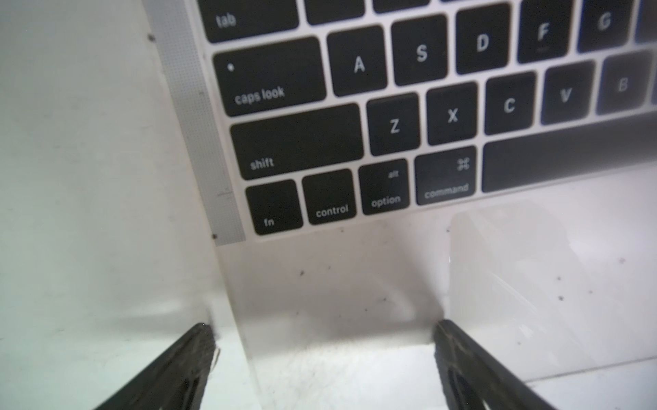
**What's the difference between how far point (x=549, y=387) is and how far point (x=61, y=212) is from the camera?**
~0.035 metres

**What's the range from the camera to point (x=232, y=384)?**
~0.108 metres

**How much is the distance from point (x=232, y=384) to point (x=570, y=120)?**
~0.165 metres

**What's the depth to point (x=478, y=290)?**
~0.094 metres

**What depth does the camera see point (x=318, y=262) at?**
~0.087 metres

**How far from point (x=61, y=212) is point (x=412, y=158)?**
~0.125 metres

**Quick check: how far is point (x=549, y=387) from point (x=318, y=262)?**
~0.139 metres

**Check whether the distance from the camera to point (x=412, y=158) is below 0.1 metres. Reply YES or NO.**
YES

